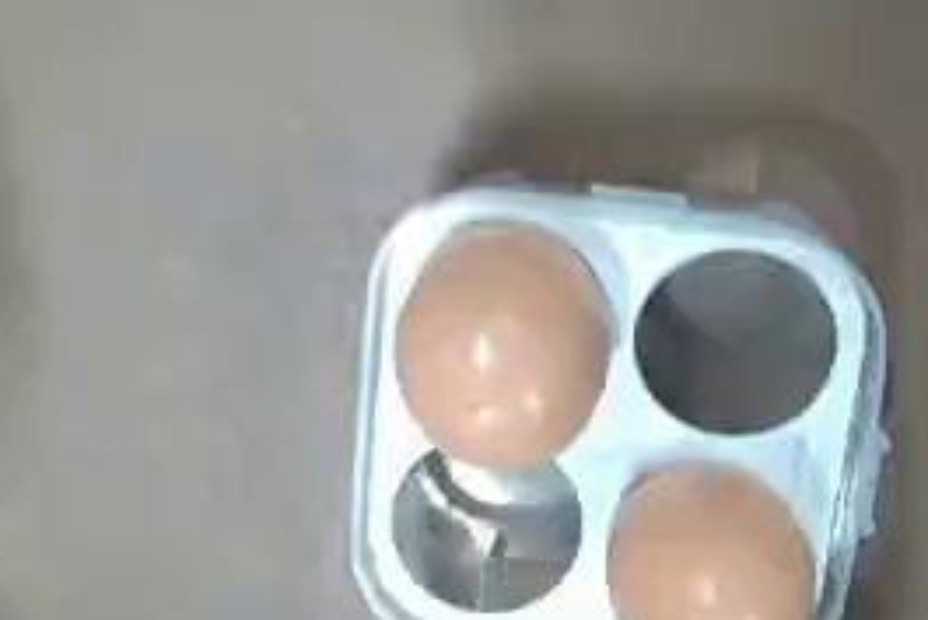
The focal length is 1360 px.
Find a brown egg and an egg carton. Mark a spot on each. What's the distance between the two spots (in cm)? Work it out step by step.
Brown egg: pixel (502, 327), depth ~ 24.8 cm
Egg carton: pixel (478, 607), depth ~ 28.8 cm
Gap across the image ~ 6.2 cm
Depth gap = 28.8 - 24.8 = 4.0 cm
Distance = sqrt(gap across the image**2 + depth gap**2) = sqrt(6.2**2 + 4.0**2) = 7.4 cm
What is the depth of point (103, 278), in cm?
31.3
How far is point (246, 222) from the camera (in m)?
0.307
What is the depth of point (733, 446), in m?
0.277
